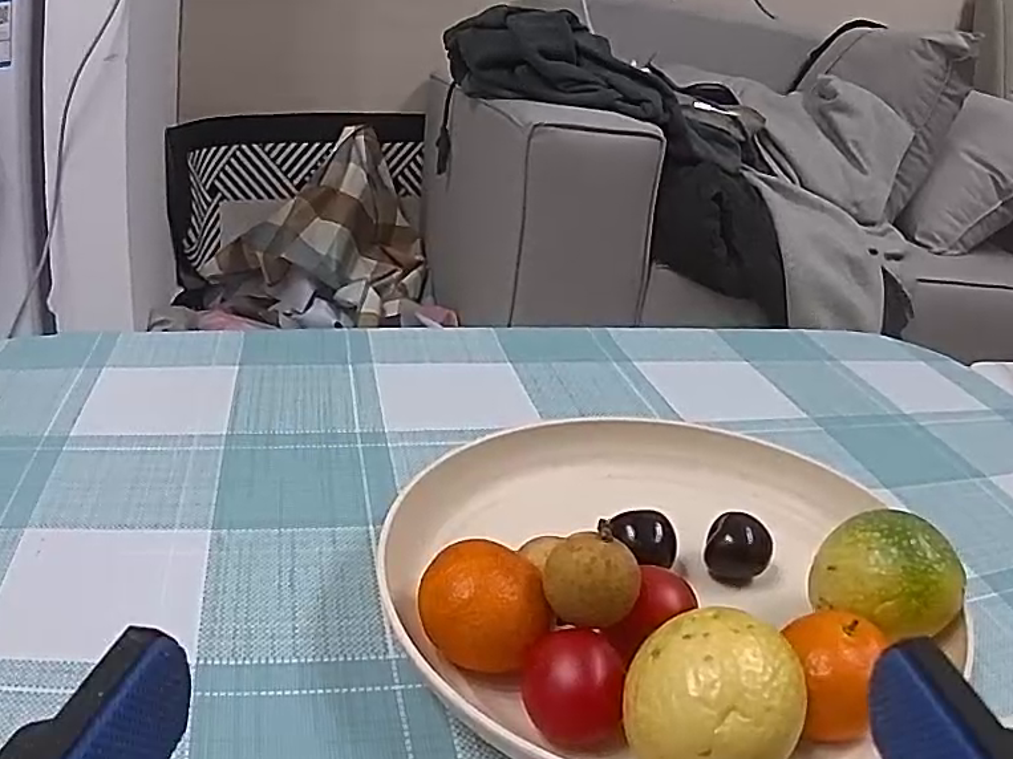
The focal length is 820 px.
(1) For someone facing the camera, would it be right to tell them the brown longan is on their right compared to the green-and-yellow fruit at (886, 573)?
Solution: Yes
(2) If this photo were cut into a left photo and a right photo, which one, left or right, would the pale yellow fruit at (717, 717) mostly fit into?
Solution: Right
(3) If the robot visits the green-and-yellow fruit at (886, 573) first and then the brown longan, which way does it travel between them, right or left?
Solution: Left
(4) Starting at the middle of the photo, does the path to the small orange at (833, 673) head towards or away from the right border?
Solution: Towards
